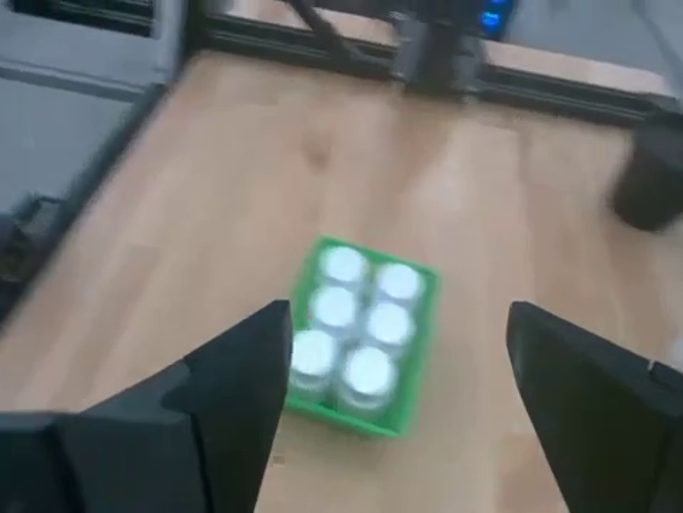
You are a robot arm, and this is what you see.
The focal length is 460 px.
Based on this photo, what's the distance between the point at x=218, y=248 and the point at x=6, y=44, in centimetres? My estimate is 232.6 centimetres.
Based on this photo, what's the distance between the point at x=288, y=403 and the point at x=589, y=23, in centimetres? My estimate is 337.8 centimetres.
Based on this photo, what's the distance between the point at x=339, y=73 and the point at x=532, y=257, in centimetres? My estimate is 39.1 centimetres.
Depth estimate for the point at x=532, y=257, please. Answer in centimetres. About 50.1 centimetres from the camera.
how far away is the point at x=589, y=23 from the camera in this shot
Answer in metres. The depth is 2.854 metres.
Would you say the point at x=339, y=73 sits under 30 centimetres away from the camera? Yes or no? no
